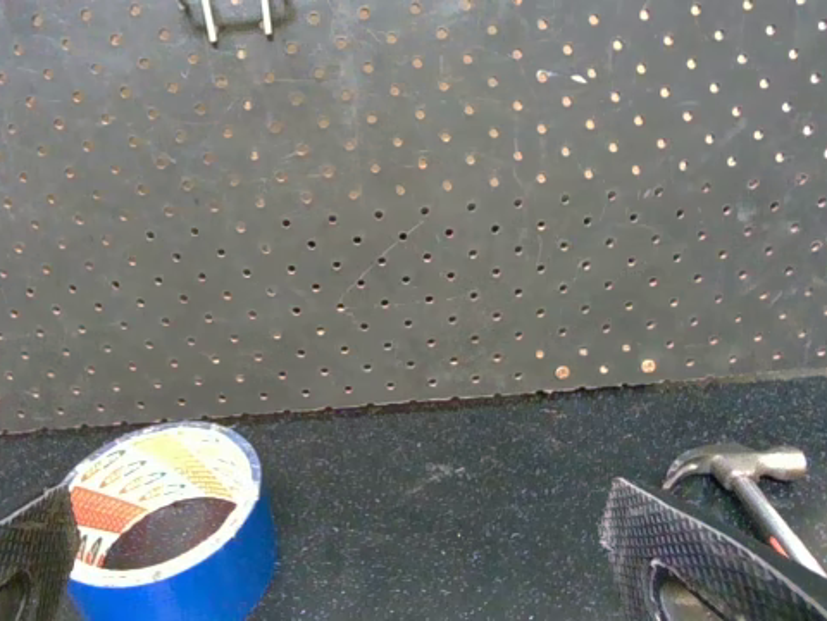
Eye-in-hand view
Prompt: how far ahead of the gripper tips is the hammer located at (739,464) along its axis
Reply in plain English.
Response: The hammer located at (739,464) lies ahead of the gripper tips, along the gripper axis, by 5.2 inches.

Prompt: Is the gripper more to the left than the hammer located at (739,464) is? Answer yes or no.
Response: yes

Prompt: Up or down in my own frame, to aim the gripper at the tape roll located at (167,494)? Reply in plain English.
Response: In the tool frame, pointing straight at the tape roll located at (167,494) requires the gripper to move down.

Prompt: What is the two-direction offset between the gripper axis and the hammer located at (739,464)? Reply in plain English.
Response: The alignment correction needed for the hammer located at (739,464) in the gripper frame is 7.4 inches right and 4.6 inches down.

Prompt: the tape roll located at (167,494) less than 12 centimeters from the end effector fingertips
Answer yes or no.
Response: no

